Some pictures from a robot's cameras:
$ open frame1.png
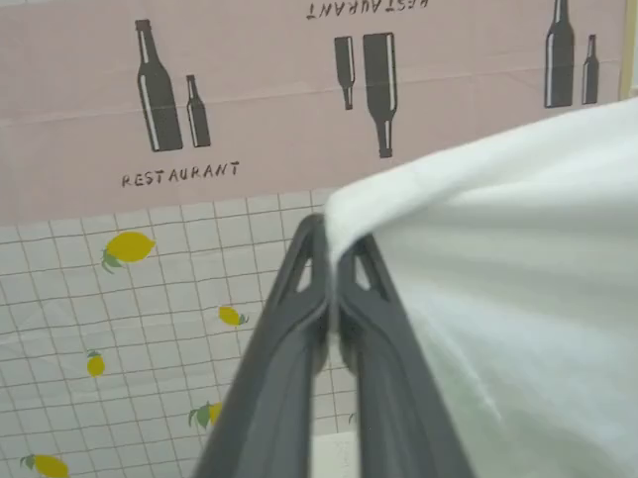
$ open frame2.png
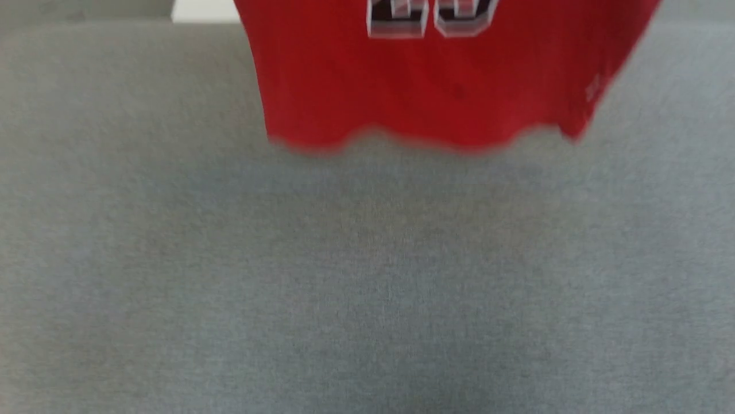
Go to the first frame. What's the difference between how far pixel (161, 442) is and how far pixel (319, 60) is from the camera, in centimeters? 22.3 cm
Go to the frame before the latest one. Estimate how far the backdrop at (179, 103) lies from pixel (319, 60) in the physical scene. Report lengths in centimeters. 20.5 cm
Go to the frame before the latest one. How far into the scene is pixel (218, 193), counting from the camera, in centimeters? 72.0 cm
